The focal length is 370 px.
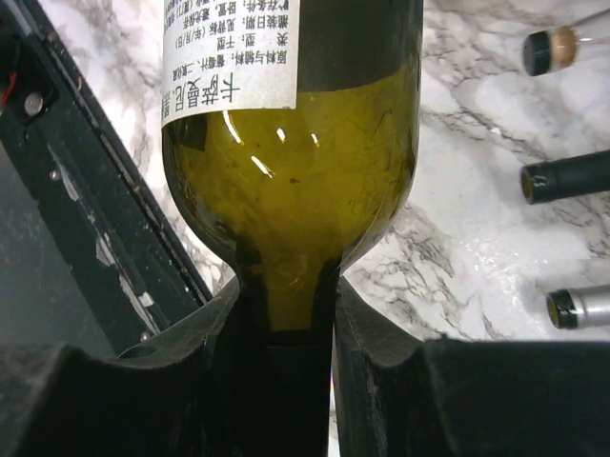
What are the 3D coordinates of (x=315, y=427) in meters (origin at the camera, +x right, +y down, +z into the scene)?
(0.002, 0.061, 0.114)

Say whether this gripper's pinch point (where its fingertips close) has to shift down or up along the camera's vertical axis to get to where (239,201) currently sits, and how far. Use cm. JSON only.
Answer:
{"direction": "up", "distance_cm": 2.6}

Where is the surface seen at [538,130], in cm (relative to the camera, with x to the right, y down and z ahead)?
(19.2, -8.4, 30.8)

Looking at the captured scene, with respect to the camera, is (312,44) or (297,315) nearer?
(312,44)

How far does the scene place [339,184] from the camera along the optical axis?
0.284ft

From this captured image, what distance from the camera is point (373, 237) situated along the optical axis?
0.334ft

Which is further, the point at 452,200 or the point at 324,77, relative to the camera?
the point at 452,200

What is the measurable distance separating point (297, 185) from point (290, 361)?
0.053m

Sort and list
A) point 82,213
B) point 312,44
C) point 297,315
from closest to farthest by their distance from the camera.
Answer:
point 312,44, point 297,315, point 82,213

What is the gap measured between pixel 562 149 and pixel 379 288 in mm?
191

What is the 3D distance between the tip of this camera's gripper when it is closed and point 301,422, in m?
0.054

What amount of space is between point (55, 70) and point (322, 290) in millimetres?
550

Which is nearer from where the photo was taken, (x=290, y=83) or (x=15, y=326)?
(x=290, y=83)

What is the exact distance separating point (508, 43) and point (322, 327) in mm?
329

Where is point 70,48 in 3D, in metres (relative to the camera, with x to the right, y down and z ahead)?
(-0.305, -0.235, 0.472)

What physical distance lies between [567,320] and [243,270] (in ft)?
0.821

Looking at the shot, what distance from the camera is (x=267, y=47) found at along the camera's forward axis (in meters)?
0.076

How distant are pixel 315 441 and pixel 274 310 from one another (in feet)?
0.147

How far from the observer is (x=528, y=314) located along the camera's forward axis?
304mm

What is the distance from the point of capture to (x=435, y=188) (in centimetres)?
33.1

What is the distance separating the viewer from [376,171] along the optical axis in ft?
0.296

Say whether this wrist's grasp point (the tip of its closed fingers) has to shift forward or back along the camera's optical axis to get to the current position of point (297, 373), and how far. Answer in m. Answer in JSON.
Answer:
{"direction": "back", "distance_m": 0.041}

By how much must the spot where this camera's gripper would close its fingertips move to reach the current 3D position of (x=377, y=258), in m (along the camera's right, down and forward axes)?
(0.070, 0.006, 0.194)

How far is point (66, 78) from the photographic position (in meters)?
0.476

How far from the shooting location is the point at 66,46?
47.5cm

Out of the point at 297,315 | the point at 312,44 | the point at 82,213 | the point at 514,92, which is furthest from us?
the point at 82,213

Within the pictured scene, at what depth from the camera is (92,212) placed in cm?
44.8
